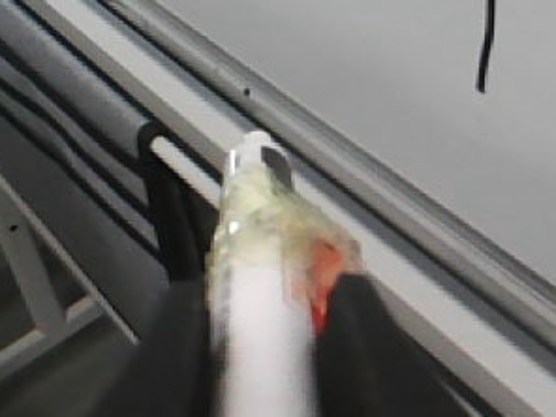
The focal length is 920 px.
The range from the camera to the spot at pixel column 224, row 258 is 12.2 cm.
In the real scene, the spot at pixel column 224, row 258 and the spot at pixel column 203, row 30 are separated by 24.9 cm, point to point.
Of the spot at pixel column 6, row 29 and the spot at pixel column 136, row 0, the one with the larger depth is the spot at pixel column 6, row 29.
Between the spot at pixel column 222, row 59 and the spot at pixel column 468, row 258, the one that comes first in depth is the spot at pixel column 468, row 258.
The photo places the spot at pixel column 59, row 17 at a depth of 48.5 cm.
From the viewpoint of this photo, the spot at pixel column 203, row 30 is 35.8 cm away.
